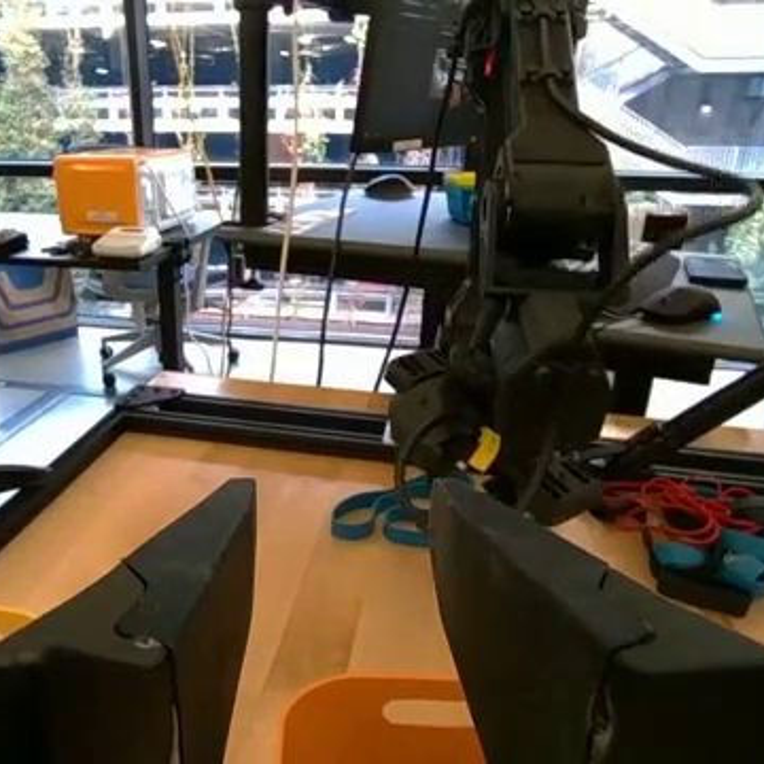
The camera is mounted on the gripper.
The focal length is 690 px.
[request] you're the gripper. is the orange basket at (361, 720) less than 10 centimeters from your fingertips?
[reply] Nope.
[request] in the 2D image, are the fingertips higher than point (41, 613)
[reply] Yep.
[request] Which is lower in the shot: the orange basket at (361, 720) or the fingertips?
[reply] The orange basket at (361, 720).
